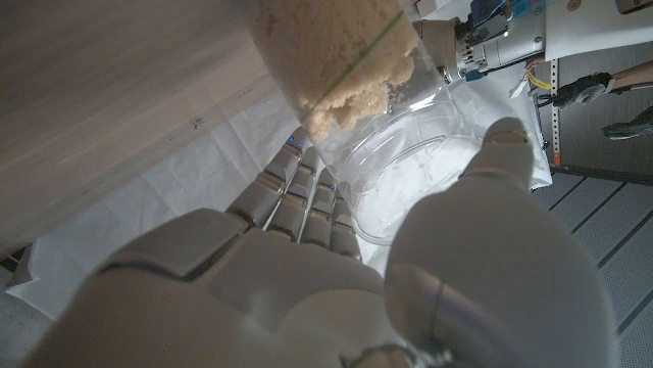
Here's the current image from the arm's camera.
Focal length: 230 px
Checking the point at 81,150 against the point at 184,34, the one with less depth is the point at 184,34.
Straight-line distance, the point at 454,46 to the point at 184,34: 0.26 m.
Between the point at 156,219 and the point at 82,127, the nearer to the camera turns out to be the point at 82,127.
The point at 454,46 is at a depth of 0.25 m.
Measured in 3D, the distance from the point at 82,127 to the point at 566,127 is 2.37 m.
